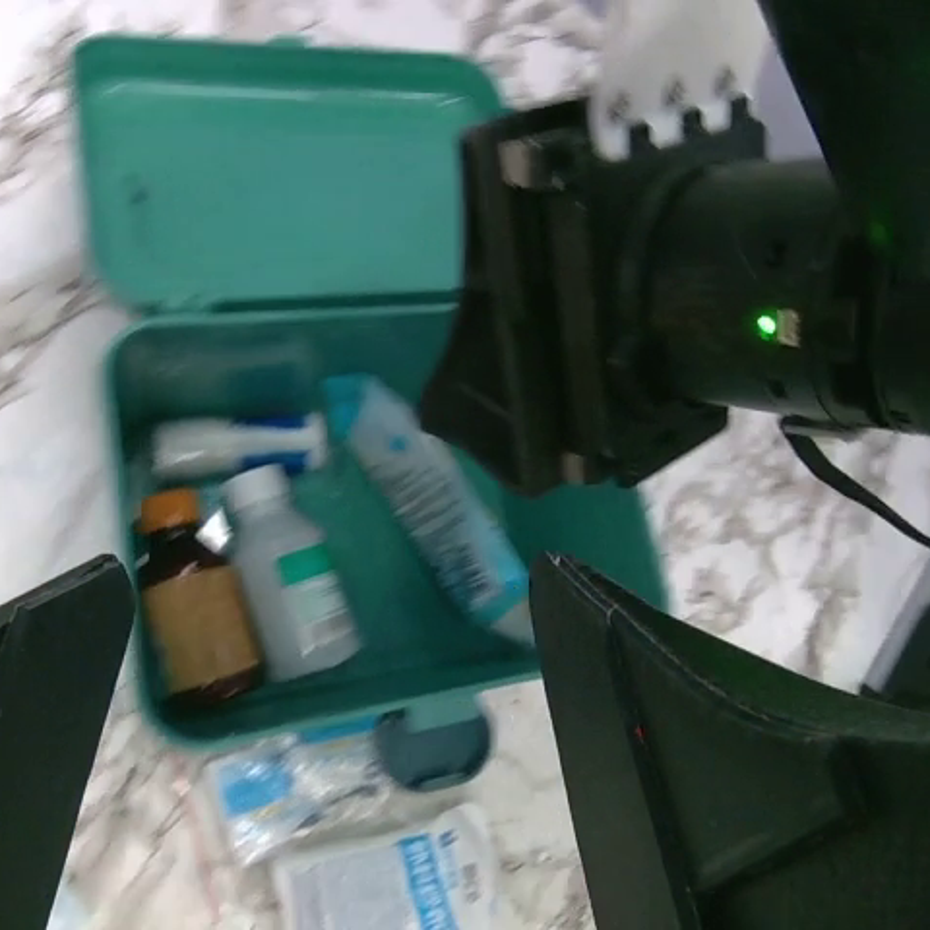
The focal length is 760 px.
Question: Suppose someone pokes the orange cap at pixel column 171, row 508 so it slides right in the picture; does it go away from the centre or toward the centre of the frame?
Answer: toward the centre

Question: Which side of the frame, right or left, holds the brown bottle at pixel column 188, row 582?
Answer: left

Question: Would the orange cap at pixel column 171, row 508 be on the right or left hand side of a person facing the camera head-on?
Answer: right

